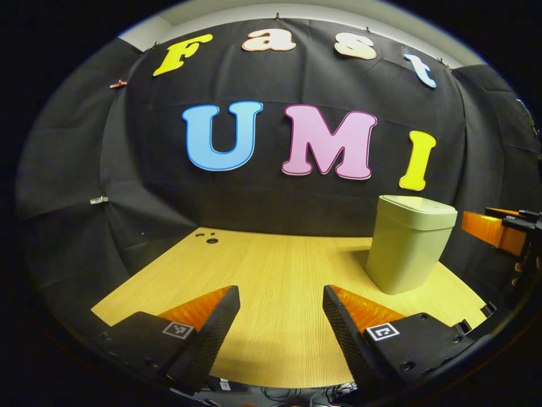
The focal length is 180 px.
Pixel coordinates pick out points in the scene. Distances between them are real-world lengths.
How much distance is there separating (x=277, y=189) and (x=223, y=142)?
313 mm

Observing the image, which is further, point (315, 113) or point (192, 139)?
point (192, 139)

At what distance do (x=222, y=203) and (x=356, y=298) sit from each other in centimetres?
74.3

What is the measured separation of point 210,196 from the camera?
781 millimetres

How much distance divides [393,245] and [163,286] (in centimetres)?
65.6

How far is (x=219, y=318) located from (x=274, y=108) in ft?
2.393

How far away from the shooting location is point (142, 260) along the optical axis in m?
0.704

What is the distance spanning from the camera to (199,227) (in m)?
0.868

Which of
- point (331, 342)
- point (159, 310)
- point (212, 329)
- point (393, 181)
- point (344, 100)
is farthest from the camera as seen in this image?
point (393, 181)

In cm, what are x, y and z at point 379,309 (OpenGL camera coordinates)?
(7.4, -8.3, -8.8)

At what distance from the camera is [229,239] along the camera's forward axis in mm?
767

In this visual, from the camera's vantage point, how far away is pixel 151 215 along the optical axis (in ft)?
2.493

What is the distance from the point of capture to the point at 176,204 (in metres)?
0.801

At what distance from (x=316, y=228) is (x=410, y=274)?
482 mm

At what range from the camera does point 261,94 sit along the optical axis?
60.0cm

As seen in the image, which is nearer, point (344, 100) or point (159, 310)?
point (159, 310)

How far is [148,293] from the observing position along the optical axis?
365 mm

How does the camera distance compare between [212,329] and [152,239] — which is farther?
[152,239]

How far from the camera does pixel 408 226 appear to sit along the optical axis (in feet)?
1.053

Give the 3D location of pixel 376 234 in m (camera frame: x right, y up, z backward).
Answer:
(0.326, -0.109, -0.486)

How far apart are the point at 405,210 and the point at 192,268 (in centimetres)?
63.9

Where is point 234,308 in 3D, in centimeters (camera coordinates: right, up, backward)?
(-3.3, -10.3, -13.0)

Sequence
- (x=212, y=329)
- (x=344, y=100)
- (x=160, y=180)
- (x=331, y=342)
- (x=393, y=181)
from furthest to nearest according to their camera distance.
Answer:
(x=160, y=180), (x=393, y=181), (x=344, y=100), (x=331, y=342), (x=212, y=329)
